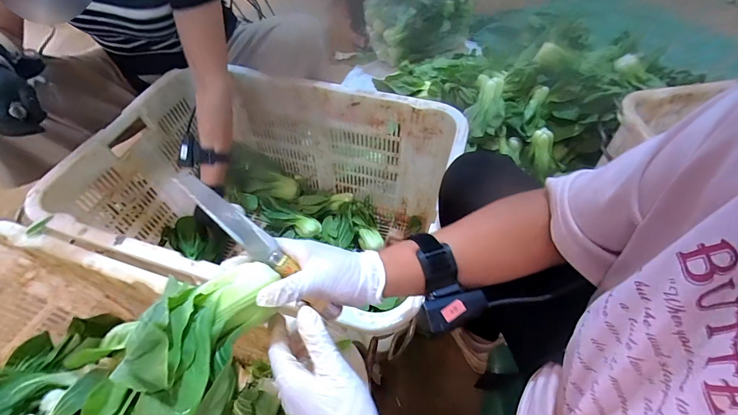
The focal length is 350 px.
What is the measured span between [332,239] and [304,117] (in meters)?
0.298

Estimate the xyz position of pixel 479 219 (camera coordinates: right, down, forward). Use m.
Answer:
(0.122, 0.013, 0.384)

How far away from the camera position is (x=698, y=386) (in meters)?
0.192

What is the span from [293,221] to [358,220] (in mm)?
165

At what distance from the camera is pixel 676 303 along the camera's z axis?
0.204 metres

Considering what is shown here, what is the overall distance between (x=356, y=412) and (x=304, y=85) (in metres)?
0.645

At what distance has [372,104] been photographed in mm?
718

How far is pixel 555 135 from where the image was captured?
89.6 cm

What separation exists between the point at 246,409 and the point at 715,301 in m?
0.652

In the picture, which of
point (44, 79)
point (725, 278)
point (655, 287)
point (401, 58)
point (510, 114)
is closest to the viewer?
point (725, 278)

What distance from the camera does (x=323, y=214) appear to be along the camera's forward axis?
0.913 meters

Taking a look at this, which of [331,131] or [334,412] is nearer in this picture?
[334,412]

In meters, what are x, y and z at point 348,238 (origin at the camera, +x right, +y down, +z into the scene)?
(-0.051, 0.077, 0.852)

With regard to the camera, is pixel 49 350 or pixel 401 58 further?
pixel 401 58

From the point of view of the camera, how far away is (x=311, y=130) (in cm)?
84.0

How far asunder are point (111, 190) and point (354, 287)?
0.630 metres

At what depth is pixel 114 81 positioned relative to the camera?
2.483 ft

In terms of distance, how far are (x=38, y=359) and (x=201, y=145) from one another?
493 mm

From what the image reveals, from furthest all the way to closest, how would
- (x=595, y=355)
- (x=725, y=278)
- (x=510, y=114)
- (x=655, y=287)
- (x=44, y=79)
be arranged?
(x=510, y=114)
(x=44, y=79)
(x=595, y=355)
(x=655, y=287)
(x=725, y=278)

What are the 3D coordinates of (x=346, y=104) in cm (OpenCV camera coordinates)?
(-4.9, -22.0, 73.8)

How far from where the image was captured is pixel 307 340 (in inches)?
10.99

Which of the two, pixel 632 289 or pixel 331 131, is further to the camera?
pixel 331 131

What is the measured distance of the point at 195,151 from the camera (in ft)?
2.321
